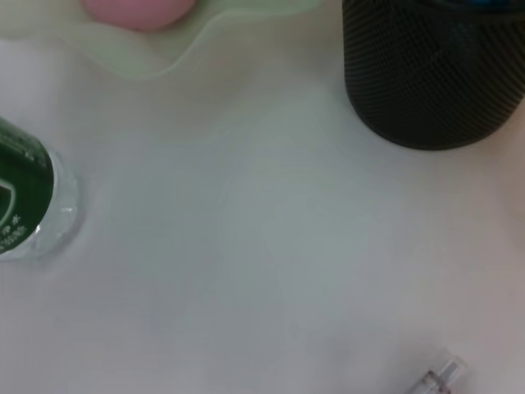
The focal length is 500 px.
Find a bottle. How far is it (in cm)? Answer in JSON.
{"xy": [38, 189], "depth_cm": 20.4}
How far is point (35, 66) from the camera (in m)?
0.275
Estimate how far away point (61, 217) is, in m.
0.225
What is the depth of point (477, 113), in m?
0.191
